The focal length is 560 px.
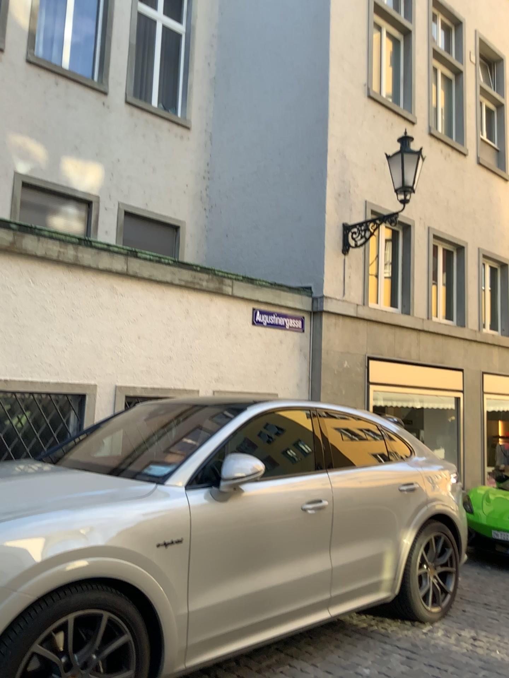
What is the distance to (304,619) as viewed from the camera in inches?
130

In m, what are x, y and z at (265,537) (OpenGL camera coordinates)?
(0.07, -1.15, -3.15)

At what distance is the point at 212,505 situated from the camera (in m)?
2.93

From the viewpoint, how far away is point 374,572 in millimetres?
3801

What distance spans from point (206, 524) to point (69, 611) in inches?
30.7

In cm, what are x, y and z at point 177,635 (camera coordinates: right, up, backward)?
(-36, -145, -269)

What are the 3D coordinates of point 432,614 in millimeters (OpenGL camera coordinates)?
(1327, -2103, -4188)

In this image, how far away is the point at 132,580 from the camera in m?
2.53

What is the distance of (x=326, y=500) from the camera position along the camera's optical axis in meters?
3.53

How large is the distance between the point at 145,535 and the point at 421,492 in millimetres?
2389

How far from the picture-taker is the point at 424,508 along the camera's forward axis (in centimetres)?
426

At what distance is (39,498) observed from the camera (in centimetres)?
265

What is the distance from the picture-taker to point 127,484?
115 inches

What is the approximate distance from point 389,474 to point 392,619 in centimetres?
111

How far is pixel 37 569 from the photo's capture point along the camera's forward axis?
2275 millimetres
